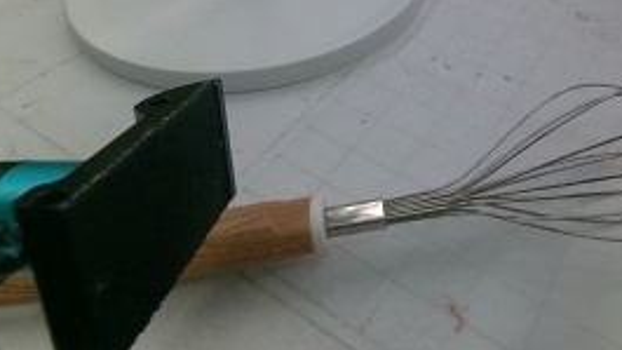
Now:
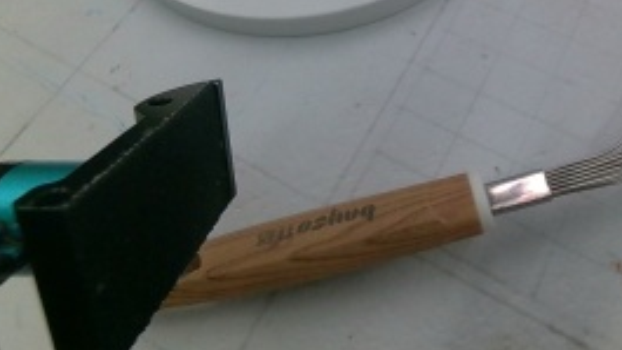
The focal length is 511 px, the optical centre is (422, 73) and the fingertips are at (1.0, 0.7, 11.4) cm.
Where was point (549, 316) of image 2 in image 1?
out of view
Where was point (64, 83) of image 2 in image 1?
out of view
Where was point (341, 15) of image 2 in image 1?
[245, 76]
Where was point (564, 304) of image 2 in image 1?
[391, 341]
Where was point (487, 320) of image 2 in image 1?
out of view
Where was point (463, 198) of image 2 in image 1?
[299, 211]
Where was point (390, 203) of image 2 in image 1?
[233, 213]
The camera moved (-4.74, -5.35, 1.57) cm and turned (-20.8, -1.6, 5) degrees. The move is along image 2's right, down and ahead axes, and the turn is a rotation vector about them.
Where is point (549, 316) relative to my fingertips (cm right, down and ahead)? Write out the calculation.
Same point in image 1: out of view, so can't triangulate
Estimated depth ≈ 16.6 cm
Right of the camera = (x - centre x) × depth / focal length = (549 - 422) × 16.6 / 511 = 4.1 cm
Down from the camera = (y - centre y) × depth / focal length = (316 - 73) × 16.6 / 511 = 7.9 cm
Offset = (right, down, depth) - fingertips = (4.1, 7.9, 16.6) - (1.0, 0.7, 11.4) = (3.1, 7.2, 5.2) cm
Between the fingers? no
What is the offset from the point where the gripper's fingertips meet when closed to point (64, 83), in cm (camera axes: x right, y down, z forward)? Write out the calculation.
Same point in image 1: out of view, so can't triangulate
Estimated depth ≈ 21.5 cm
Right of the camera = (x - centre x) × depth / focal length = (64 - 422) × 21.5 / 511 = -15.1 cm
Down from the camera = (y - centre y) × depth / focal length = (83 - 73) × 21.5 / 511 = 0.4 cm
Offset = (right, down, depth) - fingertips = (-15.1, 0.4, 21.5) - (1.0, 0.7, 11.4) = (-16.1, -0.3, 10.1) cm
Between the fingers? no
